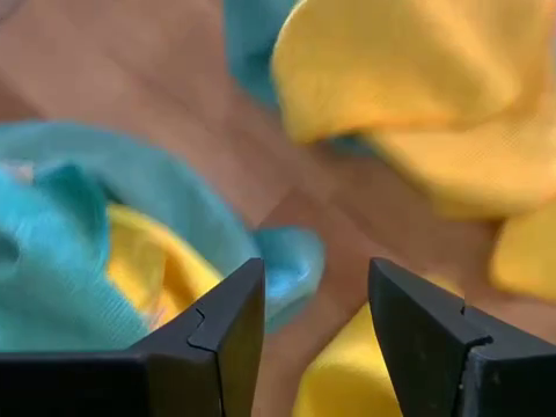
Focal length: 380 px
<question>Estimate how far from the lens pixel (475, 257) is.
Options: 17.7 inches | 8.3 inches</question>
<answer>8.3 inches</answer>
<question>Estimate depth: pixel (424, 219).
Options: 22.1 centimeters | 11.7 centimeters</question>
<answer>22.1 centimeters</answer>
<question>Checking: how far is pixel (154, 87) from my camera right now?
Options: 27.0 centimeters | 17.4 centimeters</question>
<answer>27.0 centimeters</answer>
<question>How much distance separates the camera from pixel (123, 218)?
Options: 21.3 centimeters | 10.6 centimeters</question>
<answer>21.3 centimeters</answer>
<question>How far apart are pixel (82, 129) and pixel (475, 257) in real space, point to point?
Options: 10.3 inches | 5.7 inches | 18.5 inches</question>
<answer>10.3 inches</answer>
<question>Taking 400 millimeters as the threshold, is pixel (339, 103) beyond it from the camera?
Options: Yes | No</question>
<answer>No</answer>
